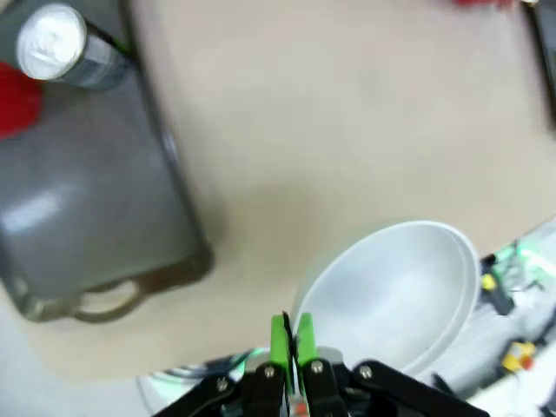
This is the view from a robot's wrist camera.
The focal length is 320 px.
farther target (pixel (323, 69), pixel (74, 114)) - pixel (323, 69)
farther target (pixel (331, 295), pixel (122, 264)) - pixel (122, 264)
farther target (pixel (249, 43), pixel (301, 180)) - pixel (301, 180)
Euclidean pixel (301, 180)–pixel (74, 114) - 24.1 centimeters
distance camera to pixel (328, 178) - 33.4 centimeters
